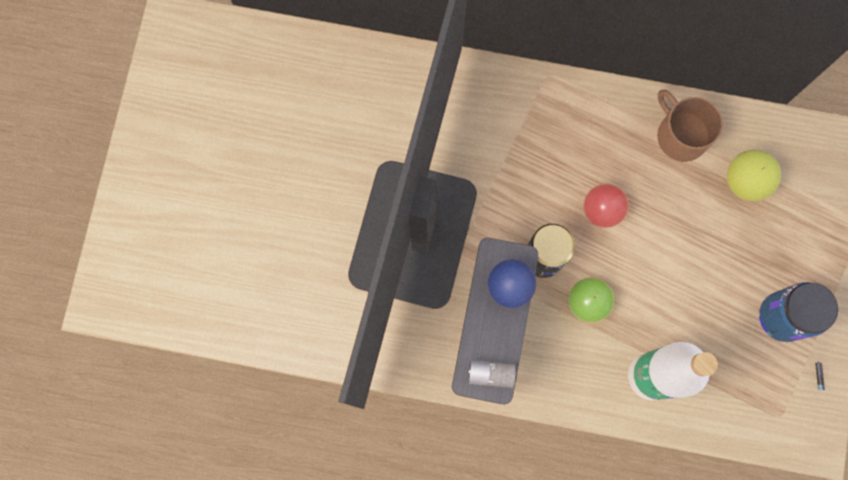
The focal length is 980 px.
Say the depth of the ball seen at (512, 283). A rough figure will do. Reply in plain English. The ball seen at (512, 283) sits 1.3 meters from the camera.
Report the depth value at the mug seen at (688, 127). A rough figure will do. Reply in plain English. The distance between the lens and the mug seen at (688, 127) is 1.6 meters.
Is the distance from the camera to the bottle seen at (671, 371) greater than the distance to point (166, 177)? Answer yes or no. No
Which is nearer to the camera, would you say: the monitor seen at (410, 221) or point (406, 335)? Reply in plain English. The nearer to the camera, of the monitor seen at (410, 221) and point (406, 335), is the monitor seen at (410, 221).
